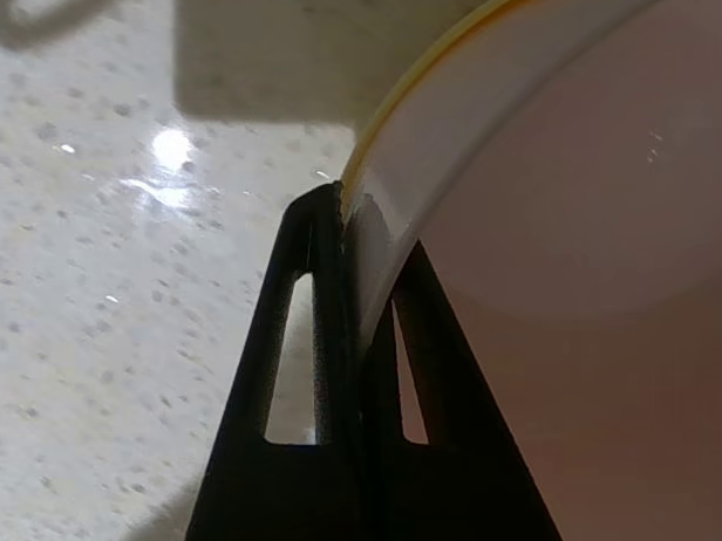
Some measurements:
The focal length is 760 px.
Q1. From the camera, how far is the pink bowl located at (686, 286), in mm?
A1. That's 179 mm.

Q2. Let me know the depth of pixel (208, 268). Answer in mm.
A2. About 187 mm.

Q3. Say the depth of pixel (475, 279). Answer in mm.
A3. Looks like 178 mm.

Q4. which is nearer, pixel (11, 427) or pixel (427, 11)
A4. Looks like pixel (427, 11).

